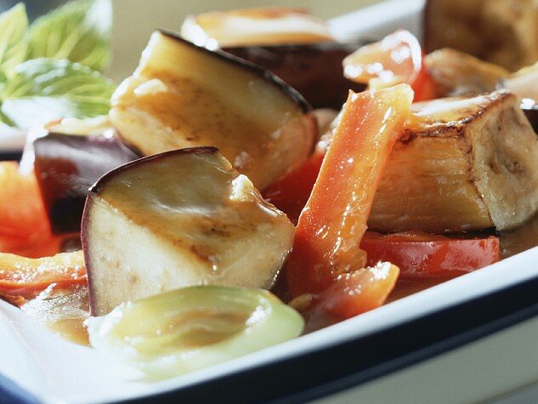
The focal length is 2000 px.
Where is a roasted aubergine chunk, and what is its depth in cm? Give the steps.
Location: (179, 229)
Edge pixels: (82, 236), (287, 219)
Span in the image = √((287 - 82)² + (236 - 219)²) = 206 px
Physical span ≈ 3.1 cm
Distance from the camera = focal length · physical span / span in the image = 2000 · 3.1 / 206 = 30.1 cm
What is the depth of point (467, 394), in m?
0.295
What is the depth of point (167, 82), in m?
0.332
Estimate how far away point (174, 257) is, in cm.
29.0
